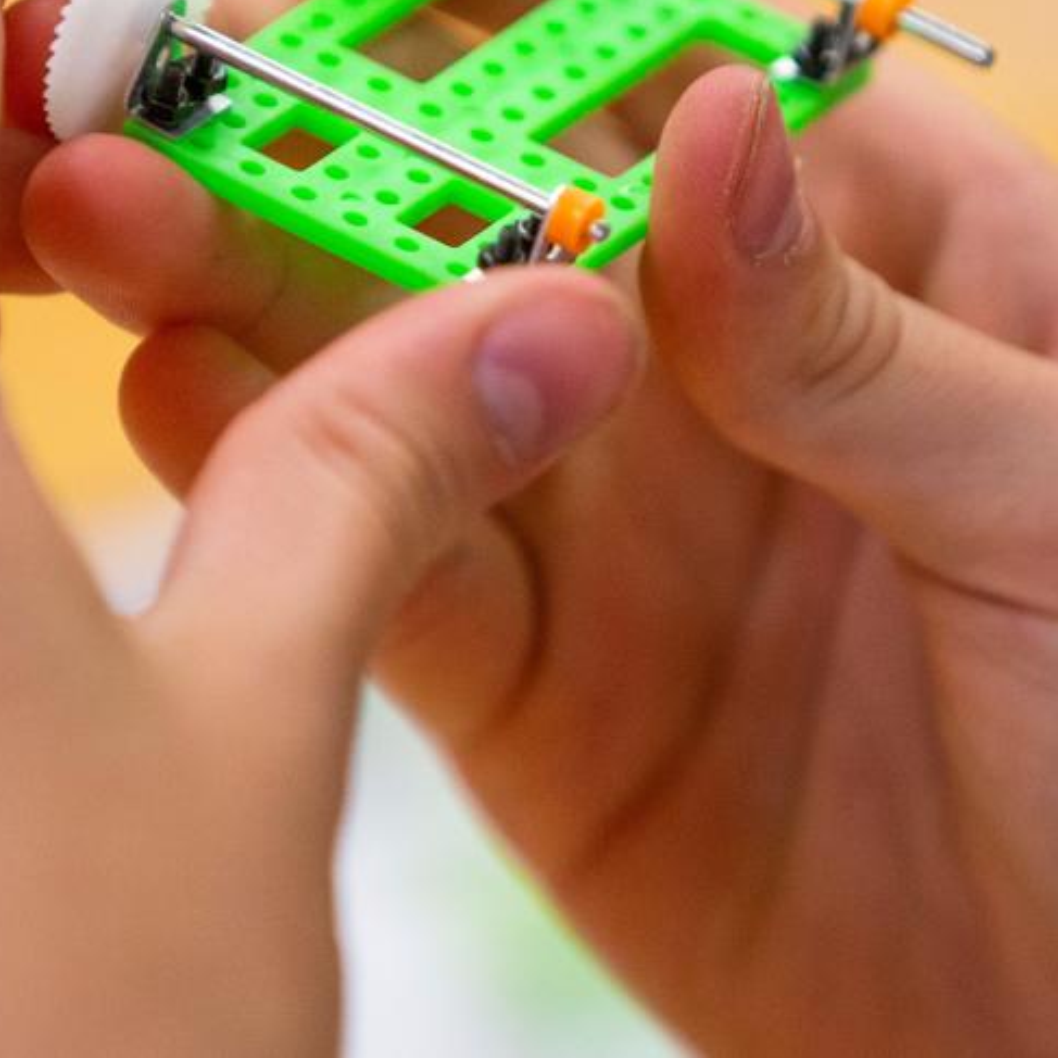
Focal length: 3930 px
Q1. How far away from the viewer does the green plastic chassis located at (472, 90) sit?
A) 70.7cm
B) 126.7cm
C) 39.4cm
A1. C

